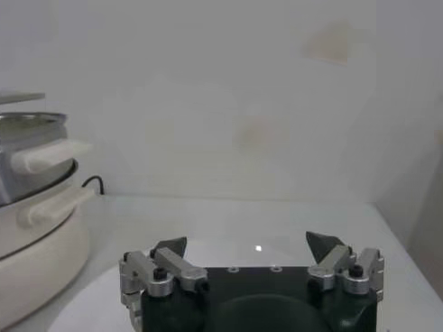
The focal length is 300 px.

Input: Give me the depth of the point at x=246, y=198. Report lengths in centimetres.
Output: 65.5
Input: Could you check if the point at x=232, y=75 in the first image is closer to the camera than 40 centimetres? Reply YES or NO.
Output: NO
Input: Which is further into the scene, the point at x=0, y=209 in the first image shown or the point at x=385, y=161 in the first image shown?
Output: point at x=385, y=161 in the first image shown
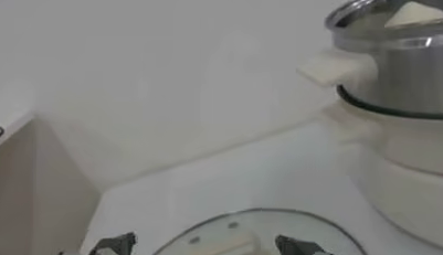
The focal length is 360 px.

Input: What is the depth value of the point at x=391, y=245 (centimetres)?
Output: 37.7
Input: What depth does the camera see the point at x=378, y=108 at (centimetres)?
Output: 33.2
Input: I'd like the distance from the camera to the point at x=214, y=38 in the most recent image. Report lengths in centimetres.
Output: 63.6
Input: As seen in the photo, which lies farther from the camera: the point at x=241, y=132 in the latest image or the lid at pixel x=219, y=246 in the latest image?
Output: point at x=241, y=132 in the latest image
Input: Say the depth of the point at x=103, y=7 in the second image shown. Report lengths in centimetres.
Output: 60.9
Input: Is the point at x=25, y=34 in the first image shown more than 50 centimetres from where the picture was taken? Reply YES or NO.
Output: YES
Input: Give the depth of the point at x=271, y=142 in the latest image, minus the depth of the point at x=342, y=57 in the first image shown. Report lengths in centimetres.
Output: 13.2
